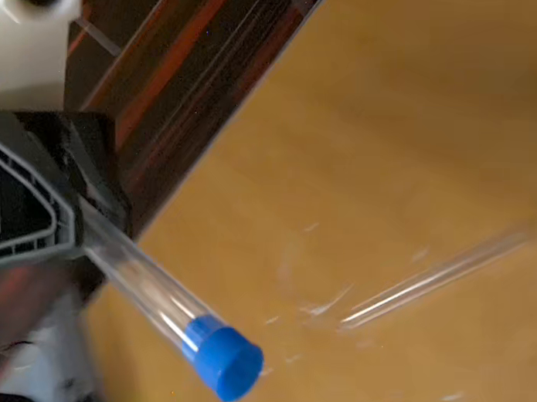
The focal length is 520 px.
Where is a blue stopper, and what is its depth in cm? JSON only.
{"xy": [226, 360], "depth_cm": 13.9}
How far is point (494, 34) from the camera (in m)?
0.472
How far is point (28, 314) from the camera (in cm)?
85.2
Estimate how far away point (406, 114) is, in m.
0.502
